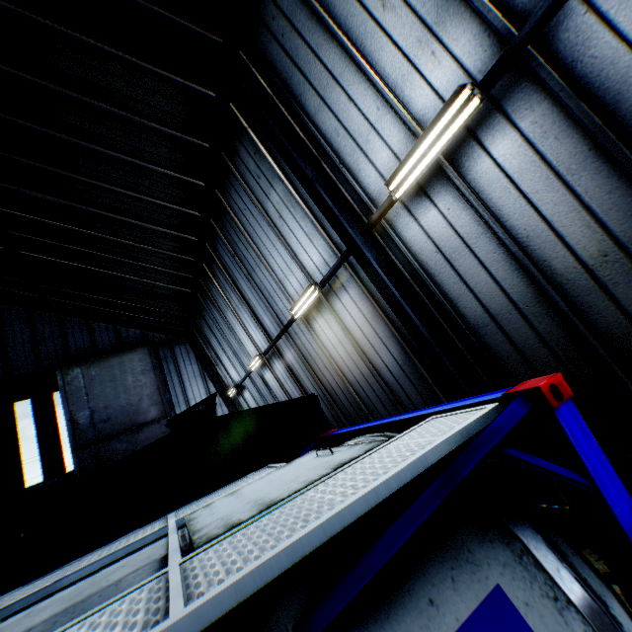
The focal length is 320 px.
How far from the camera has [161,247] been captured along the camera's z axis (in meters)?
13.1

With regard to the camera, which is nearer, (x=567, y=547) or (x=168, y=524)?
(x=567, y=547)

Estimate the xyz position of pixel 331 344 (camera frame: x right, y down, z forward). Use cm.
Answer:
(43, 80, 895)

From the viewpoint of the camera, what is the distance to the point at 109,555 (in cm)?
233

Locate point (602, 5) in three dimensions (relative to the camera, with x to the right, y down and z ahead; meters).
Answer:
(2.74, -2.97, 3.02)

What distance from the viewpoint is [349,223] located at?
6.12 meters

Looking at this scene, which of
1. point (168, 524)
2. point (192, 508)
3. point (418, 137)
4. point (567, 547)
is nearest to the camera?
point (567, 547)

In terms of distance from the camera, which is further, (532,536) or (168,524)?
(168,524)

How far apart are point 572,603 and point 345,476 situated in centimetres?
106

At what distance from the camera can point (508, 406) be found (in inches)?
65.1

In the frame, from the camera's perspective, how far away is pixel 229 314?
46.0 feet

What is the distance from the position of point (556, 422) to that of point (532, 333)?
12.4 feet

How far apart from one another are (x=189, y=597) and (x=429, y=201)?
17.7ft

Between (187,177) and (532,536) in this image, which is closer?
(532,536)

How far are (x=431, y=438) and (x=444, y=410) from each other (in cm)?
57

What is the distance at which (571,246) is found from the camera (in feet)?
13.0

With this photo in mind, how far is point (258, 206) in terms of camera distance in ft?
28.5

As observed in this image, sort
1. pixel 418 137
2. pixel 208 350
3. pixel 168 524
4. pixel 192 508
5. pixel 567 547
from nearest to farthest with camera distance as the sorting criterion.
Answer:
pixel 567 547 → pixel 168 524 → pixel 192 508 → pixel 418 137 → pixel 208 350

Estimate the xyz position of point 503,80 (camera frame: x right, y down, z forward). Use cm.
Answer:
(225, -283, 379)

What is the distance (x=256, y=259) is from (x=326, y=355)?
3.81 m

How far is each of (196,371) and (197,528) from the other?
19.2 m

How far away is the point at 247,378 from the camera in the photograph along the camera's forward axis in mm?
15961

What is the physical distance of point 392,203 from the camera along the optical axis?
546 cm
